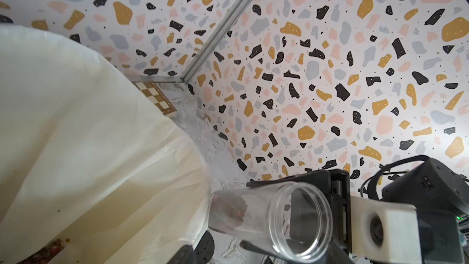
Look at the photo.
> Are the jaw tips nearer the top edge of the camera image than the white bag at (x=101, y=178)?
no
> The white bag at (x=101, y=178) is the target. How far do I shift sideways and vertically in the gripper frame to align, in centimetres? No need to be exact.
left: 22 cm; down: 7 cm
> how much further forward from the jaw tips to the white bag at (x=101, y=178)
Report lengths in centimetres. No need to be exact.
15 cm
